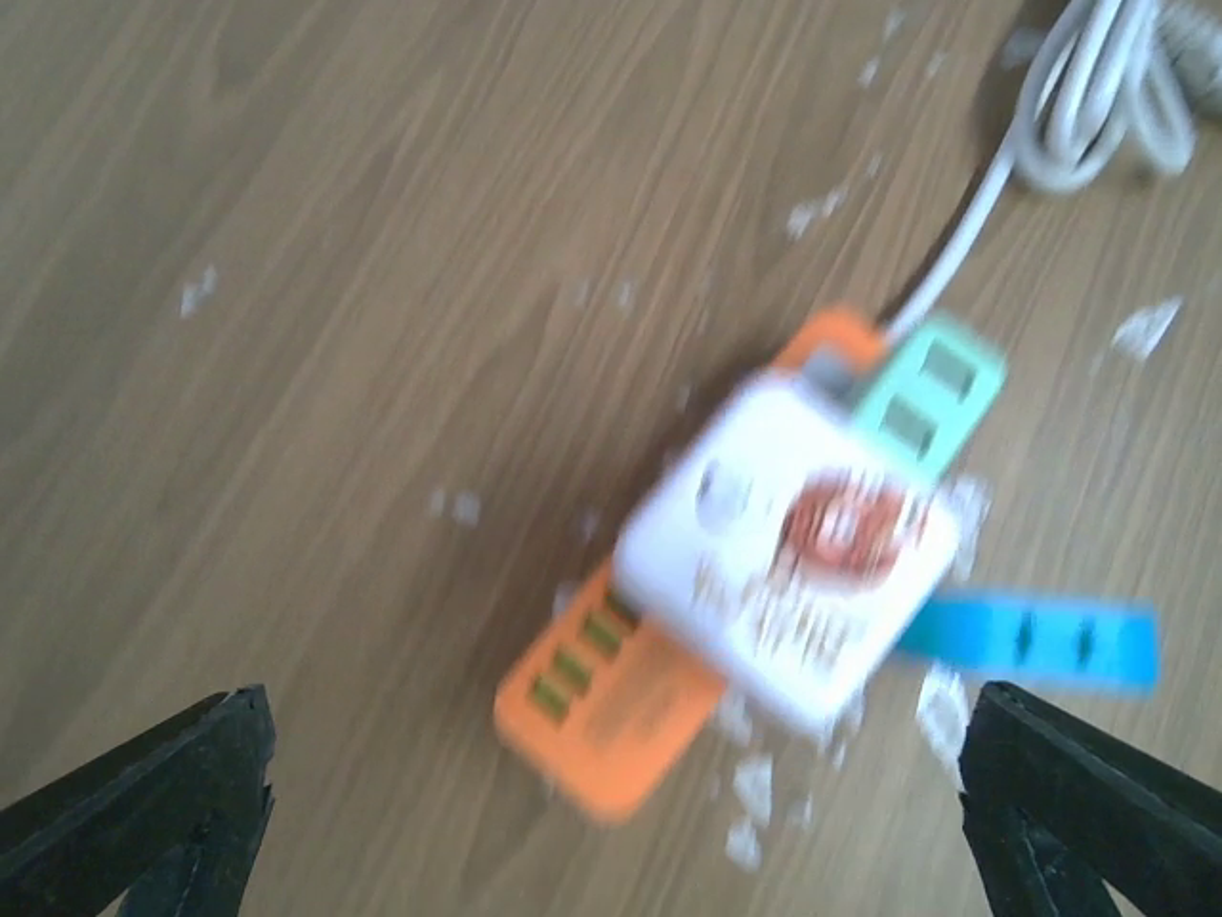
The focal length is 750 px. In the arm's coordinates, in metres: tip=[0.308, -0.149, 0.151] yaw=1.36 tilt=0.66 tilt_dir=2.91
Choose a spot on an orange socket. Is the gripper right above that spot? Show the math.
Orange socket: at (573, 698)
Spot straight below the gripper: (609, 681)
Gap right in the picture ~ -0.010 m
Gap up in the picture ~ -0.005 m
Picture right, in the arm's axes = (cos(yaw), sin(yaw)) = (cos(1.36), sin(1.36)) = (0.209, 0.978)
Picture up, in the arm's axes = (-sin(yaw), cos(yaw)) = (-0.978, 0.209)
Move = gap right * picture right + gap up * picture up = -0.010 * (0.209, 0.978) + (-0.005) * (-0.978, 0.209) = (0.003, -0.011) m
New position = tip + move = (0.308, -0.149) + (0.003, -0.011) = (0.311, -0.160) m
Length of the move = sqrt(0.003**2 + (-0.011)**2) = 0.011 m
Lined up (within 0.02 m)? 0.011 < 0.02, so yes
